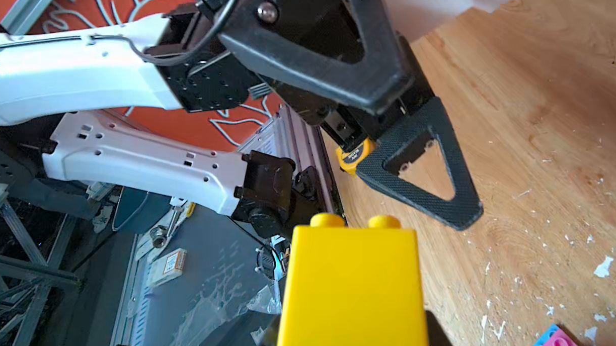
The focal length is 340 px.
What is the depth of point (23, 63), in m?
0.265
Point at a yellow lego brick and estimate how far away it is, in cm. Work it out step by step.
Location: (351, 342)
Endpoints: (284, 299), (422, 304)
Size in pixels = sqrt((422 - 284)**2 + (304 - 299)**2) = 138 px
Physical size ~ 3.2 cm
Distance = focal length * physical size / size in pixels = 340 * 3.2 / 138 = 7.9 cm
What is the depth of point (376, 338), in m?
0.074
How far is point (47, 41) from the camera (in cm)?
27.4
